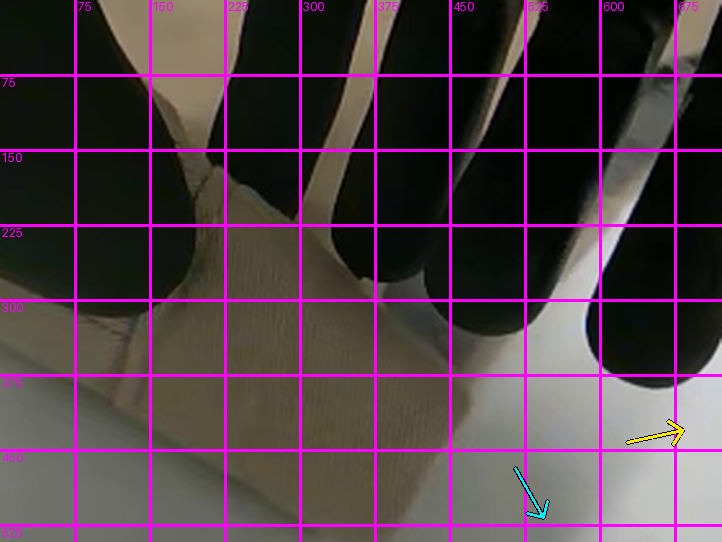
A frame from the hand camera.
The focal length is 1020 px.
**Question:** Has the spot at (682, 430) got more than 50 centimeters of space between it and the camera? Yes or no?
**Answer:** No

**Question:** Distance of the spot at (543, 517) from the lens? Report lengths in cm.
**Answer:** 26.1 centimeters

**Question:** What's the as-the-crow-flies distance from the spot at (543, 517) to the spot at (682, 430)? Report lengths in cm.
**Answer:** 7.0 centimeters

